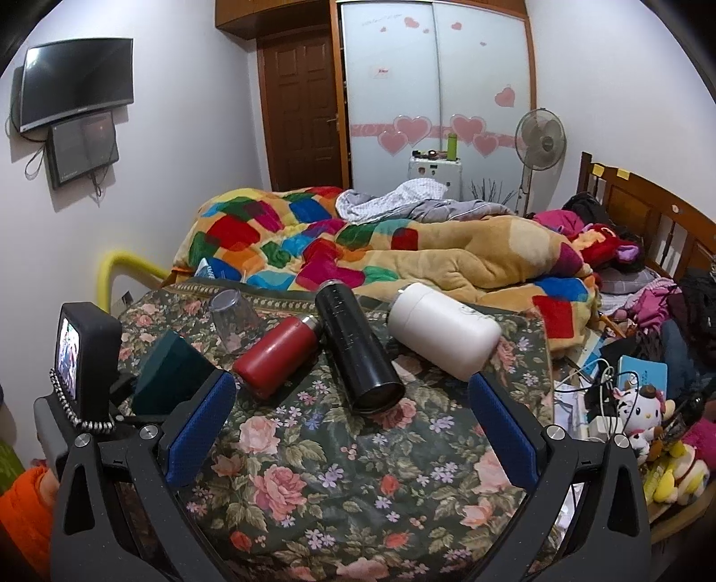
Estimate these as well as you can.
(1) If I crop a thin strip at a time from the left side, which of the white flask @ (443, 336) or the red flask @ (273, 356) stays in the picture longer? Format: JSON
Solution: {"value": "the white flask"}
(2) From the camera's view, which side of the white flask @ (443, 336) faces away from the red flask @ (273, 356), right or left, so a sideways reach there won't hit the red flask @ (273, 356)? Format: JSON
Solution: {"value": "right"}
